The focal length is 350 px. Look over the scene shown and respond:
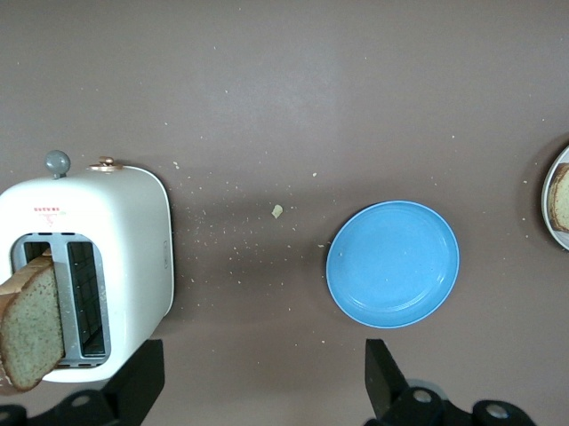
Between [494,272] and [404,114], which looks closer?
[404,114]

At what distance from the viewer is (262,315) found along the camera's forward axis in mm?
536

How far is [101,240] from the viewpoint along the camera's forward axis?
336mm

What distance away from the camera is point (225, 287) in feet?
1.719

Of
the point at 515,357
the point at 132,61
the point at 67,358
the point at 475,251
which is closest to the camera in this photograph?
the point at 67,358

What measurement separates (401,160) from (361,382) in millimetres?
367

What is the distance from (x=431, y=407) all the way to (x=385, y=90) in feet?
1.469

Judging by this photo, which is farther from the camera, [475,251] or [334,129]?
[475,251]

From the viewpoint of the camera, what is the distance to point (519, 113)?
48.6cm

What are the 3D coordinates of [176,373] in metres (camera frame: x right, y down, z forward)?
(-0.179, 0.253, 0.552)

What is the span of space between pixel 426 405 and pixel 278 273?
42.8cm

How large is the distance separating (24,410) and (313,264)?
437mm

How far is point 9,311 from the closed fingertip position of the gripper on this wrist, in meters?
0.256

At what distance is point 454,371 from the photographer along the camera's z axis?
0.574m

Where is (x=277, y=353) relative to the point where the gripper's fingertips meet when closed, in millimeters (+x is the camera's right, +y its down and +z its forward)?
(-5, 158, 388)

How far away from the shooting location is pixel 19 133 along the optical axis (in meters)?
0.462

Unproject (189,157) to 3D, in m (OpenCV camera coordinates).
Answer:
(-0.136, -0.083, 0.479)

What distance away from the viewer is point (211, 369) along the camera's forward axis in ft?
1.814

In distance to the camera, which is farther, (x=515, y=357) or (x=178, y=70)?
(x=515, y=357)

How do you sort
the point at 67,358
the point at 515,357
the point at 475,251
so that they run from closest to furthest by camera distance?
the point at 67,358 → the point at 475,251 → the point at 515,357

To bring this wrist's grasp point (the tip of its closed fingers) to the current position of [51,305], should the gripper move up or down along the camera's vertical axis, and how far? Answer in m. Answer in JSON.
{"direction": "down", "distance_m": 0.028}

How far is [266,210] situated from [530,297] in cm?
44.8

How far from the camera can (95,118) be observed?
0.462m

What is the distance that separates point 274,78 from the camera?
46.2cm

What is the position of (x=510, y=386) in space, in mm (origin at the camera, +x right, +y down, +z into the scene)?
(382, 291, 585)

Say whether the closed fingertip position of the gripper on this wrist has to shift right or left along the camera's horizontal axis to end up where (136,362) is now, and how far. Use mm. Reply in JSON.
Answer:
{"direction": "left", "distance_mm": 46}

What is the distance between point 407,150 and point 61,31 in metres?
0.486
